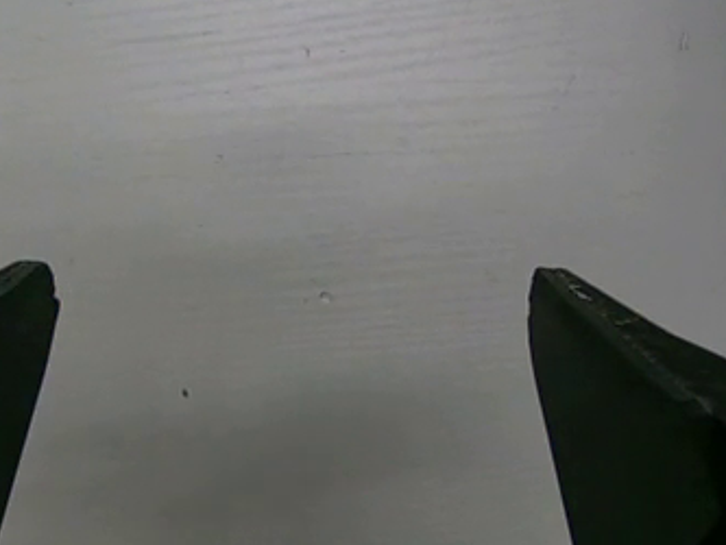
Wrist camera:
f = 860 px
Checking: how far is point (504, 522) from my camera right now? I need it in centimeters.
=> 29.4
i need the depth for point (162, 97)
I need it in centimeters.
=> 26.3
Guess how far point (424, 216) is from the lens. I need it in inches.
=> 10.9
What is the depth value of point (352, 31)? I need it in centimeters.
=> 26.6
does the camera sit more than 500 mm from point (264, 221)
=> No.
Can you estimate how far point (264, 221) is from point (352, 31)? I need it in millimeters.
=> 66
